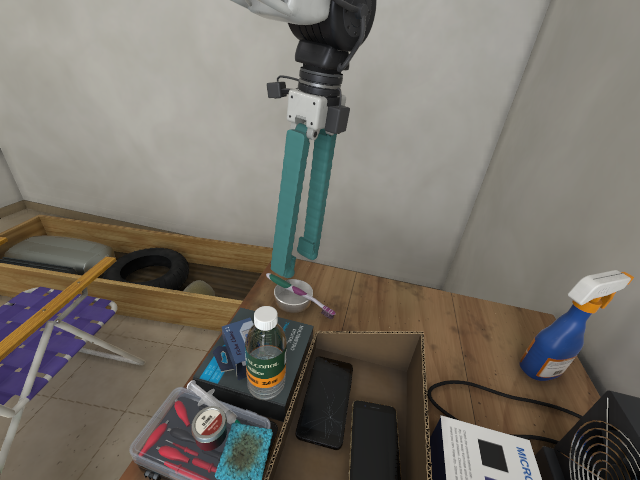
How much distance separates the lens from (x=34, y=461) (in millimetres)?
1019

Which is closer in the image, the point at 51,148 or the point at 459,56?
the point at 459,56

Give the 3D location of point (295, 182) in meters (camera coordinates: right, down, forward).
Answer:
(-0.039, -0.091, 0.487)

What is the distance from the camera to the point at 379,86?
4.656 ft

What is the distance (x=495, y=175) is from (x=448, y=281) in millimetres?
663

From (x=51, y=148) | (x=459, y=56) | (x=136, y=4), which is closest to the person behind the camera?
(x=459, y=56)

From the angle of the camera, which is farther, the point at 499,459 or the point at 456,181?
the point at 456,181

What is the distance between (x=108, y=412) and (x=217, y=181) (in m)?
1.252

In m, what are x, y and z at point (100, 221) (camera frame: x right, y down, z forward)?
(-1.633, -0.138, 2.288)

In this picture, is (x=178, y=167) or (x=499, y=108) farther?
(x=178, y=167)

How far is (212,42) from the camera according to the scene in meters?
1.502

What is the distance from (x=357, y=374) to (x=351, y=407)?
6.2 cm

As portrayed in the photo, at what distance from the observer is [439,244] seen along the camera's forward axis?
172.9 cm

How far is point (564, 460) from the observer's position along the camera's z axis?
408 mm

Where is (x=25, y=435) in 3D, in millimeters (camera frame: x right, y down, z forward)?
(-1035, 687, 1081)

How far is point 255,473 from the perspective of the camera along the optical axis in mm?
363

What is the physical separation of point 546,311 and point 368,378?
1.825ft

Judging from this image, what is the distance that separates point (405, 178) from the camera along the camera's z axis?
1.596 meters

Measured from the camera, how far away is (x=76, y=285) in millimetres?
975

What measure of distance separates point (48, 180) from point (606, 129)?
9.958 ft

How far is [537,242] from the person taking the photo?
2.940 ft

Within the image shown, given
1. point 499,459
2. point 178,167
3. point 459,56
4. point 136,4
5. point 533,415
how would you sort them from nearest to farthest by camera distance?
point 499,459
point 533,415
point 459,56
point 136,4
point 178,167

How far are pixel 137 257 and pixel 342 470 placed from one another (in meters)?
1.780
